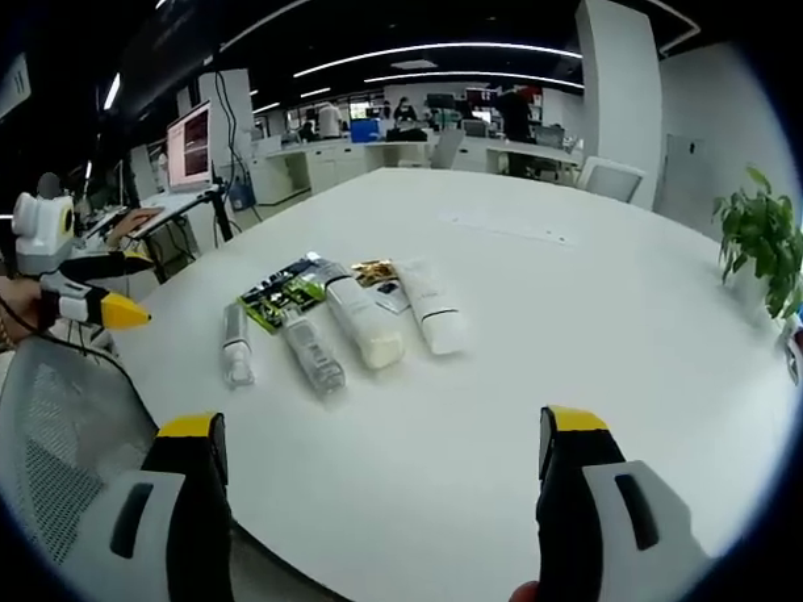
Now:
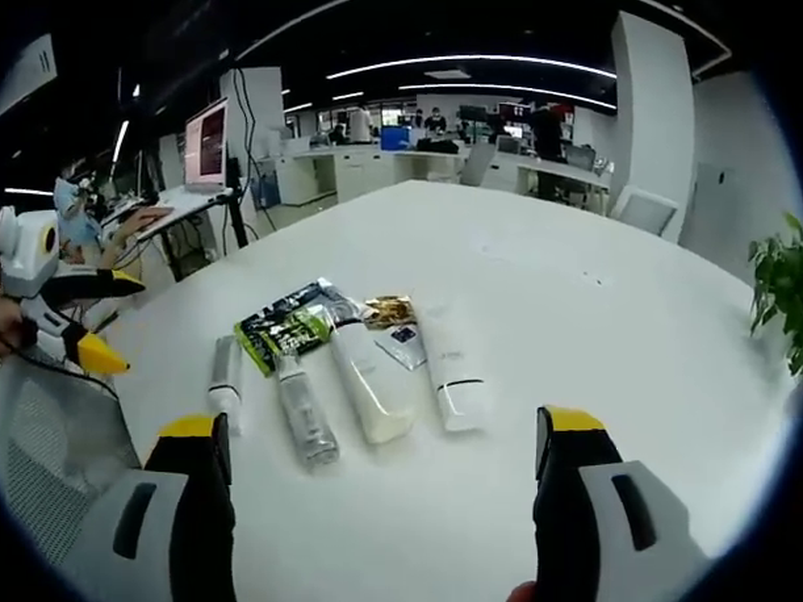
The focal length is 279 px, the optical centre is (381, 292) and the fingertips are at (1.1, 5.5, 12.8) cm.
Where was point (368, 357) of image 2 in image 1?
[359, 300]
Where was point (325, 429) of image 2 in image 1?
[331, 358]
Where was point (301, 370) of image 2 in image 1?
[305, 318]
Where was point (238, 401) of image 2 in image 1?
[249, 354]
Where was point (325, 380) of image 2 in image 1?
[325, 328]
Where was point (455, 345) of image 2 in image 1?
[432, 288]
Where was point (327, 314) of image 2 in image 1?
[320, 279]
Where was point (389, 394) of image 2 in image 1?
[380, 325]
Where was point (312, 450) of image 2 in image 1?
[321, 376]
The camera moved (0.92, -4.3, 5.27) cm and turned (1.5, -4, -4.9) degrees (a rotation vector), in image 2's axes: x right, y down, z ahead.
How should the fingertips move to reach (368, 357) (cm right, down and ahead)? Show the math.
Match in image 1: (359, 300)
Lens distortion: small
With the camera's turn undone = (359, 300) rotated by (-1.5, 4, 4.9) degrees = (378, 306)
Shift in y = 306 − 357 = -51 px
Pixels from centre = 306 − 292 = 14 px
Depth = (focal length × move down − pixels from centre × move ahead) ÷ shift = (279 × (-4.3) − 14 × 5.27) ÷ (-51) = (-1199.7 − 73.78) ÷ (-51) = -1273.48 ÷ (-51) = 25.0 cm
Right of the camera = (x − centre x) × depth ÷ focal length = (368 − 381) × 25.0 ÷ 279 = -1.2 cm
Down from the camera = (y − centre y) × depth ÷ focal length = (357 − 292) × 25.0 ÷ 279 = 5.8 cm
Offset = (right, down, depth) − fingertips = (-1.2, 5.8, 25.0) − (1.1, 5.5, 12.8) = (-2.3, 0.3, 12.2) cm
Would the fingertips close on that exact spot? no
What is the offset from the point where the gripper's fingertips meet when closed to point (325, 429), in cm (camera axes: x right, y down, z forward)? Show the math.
Match in image 1: (331, 358)
Lens distortion: too large to triangulate
Depth ≈ 19.4 cm
Right of the camera ≈ -4.4 cm
Down from the camera ≈ 10.5 cm
Offset = (right, down, depth) − fingertips = (-4.4, 10.5, 19.4) − (1.1, 5.5, 12.8) = (-5.5, 5.0, 6.6) cm
Would the fingertips close on that exact spot? no
